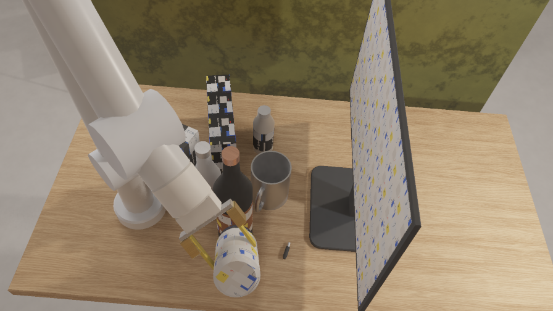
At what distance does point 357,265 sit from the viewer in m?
0.846

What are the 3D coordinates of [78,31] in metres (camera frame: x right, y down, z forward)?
(-0.236, -0.148, 0.536)

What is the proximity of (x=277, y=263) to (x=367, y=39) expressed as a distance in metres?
0.510

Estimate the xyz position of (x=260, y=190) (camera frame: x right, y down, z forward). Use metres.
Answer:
(-0.035, 0.076, 0.955)

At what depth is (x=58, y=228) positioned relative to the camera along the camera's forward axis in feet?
3.244

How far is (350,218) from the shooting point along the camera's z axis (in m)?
1.026

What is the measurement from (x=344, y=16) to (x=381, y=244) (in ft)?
2.357

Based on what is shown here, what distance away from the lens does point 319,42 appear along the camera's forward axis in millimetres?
1264

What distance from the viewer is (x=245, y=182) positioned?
82.8 cm

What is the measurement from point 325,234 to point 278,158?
0.199 m

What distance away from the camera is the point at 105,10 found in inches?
48.16

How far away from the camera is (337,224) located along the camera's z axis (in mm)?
1015

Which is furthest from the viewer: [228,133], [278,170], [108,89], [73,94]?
[278,170]

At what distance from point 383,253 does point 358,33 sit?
0.749 meters

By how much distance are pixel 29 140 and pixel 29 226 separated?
19.91 inches

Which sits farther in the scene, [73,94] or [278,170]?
[278,170]

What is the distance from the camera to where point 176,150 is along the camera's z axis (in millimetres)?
595

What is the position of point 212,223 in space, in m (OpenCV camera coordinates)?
(-0.146, 0.154, 1.013)

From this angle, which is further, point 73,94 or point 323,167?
point 323,167

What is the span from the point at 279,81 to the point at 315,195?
1.566 ft

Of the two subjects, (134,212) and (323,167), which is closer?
(134,212)

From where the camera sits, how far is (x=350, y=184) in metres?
1.079

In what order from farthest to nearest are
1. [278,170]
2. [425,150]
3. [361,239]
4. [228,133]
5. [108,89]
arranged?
[425,150] > [278,170] > [228,133] > [361,239] > [108,89]
